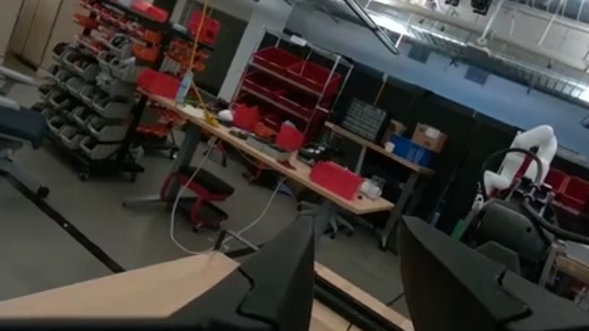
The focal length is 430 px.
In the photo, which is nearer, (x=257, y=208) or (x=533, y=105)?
(x=257, y=208)

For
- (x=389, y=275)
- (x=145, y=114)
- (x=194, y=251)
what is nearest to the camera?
(x=194, y=251)

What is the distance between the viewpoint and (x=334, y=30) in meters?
5.143

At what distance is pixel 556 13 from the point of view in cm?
324.6

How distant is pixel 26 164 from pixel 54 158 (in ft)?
0.863

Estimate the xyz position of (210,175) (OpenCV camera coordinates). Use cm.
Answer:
(-61.1, 7.7, 316.4)

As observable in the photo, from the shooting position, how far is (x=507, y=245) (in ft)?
1.189

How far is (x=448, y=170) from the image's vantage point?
14.215 feet

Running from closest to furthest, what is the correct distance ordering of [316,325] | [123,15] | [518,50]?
[316,325] → [123,15] → [518,50]

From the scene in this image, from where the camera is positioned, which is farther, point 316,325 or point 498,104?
point 498,104

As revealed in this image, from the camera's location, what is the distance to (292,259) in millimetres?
79

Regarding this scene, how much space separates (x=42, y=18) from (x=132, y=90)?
2.078m

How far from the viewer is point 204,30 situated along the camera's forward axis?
3732mm

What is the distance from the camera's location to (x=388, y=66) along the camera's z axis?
16.151 feet

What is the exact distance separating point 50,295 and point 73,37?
363.6 cm

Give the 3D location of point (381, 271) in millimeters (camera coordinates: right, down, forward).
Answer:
(788, 954, 3765)

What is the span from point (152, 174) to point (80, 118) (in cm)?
77.9

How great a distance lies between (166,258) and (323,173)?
1.035 meters

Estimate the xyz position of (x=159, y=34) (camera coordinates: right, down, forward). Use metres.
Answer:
(-0.969, -0.944, 3.126)

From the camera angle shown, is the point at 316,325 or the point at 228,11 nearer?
the point at 316,325

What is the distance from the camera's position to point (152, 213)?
9.894 ft

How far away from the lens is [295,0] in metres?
5.296

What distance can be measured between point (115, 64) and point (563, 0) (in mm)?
3346
